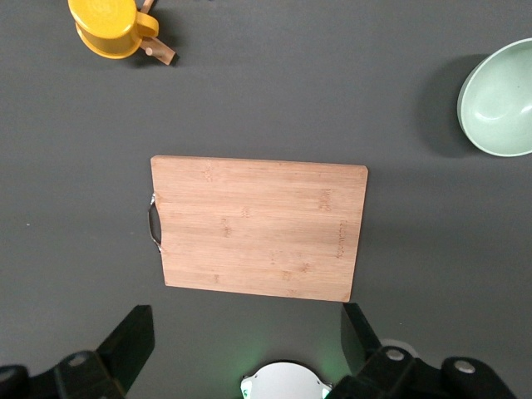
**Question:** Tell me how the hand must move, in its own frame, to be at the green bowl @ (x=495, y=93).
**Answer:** 305 mm right, then 182 mm up, then 268 mm forward

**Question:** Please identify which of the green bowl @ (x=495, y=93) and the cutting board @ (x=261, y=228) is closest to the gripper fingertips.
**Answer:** the cutting board

